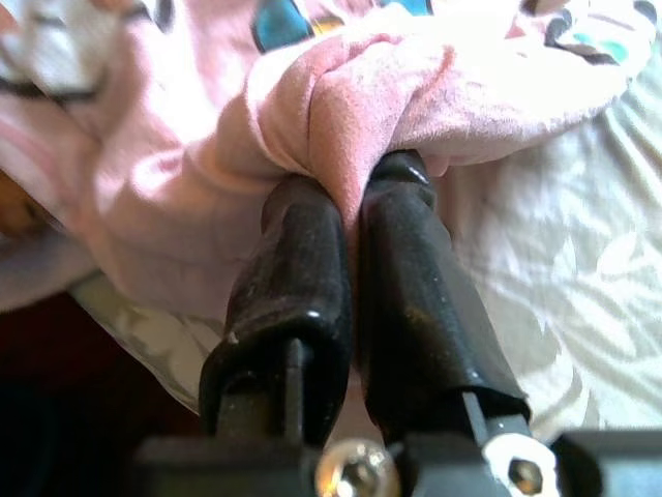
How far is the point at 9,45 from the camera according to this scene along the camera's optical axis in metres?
0.225

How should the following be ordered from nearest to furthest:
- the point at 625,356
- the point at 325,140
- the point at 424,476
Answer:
the point at 424,476 → the point at 325,140 → the point at 625,356

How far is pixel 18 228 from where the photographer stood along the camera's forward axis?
0.243 metres

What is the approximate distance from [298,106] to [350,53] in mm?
17

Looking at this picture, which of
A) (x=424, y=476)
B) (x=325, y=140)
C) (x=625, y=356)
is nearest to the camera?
(x=424, y=476)

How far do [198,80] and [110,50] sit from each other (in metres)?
0.049

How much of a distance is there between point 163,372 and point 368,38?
234 mm

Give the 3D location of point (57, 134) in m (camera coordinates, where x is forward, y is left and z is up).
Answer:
(0.225, 0.149, 0.061)

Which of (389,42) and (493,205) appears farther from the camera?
(493,205)

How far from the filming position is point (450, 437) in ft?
0.199

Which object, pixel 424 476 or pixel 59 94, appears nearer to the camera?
pixel 424 476

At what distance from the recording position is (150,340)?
0.838ft

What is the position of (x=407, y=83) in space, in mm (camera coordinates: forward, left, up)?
(82, -16, 32)

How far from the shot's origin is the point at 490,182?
0.790ft

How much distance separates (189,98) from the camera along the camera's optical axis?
0.226m

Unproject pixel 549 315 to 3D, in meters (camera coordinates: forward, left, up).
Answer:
(0.216, -0.116, -0.037)

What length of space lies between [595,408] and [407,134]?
0.188 meters

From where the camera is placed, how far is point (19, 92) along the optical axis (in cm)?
22.4

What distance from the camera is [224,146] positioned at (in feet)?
0.310

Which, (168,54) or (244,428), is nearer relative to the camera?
(244,428)

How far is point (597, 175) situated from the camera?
0.258m

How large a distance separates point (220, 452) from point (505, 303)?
0.196 metres

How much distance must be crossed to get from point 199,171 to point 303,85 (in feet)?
0.134
